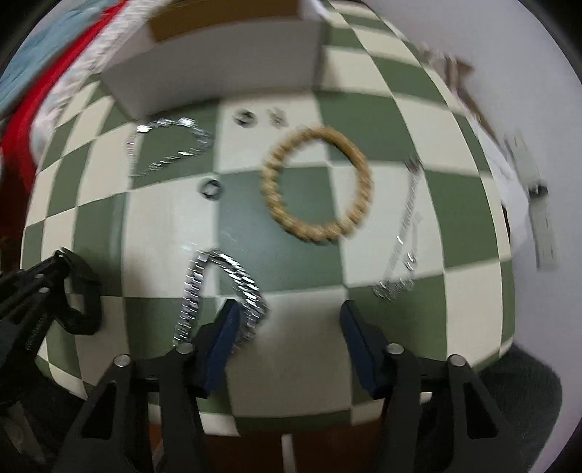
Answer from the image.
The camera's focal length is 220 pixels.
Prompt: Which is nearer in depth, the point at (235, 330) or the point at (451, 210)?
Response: The point at (235, 330).

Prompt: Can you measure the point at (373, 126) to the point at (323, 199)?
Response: 7.7 centimetres.

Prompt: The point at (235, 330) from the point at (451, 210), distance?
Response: 16.4 centimetres.

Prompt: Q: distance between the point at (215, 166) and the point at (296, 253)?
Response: 7.8 centimetres.

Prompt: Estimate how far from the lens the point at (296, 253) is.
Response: 12.6 centimetres.

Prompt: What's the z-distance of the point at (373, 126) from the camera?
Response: 14.4 centimetres.

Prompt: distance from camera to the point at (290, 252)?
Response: 12.6 centimetres.

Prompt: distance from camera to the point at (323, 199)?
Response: 13.2 centimetres.

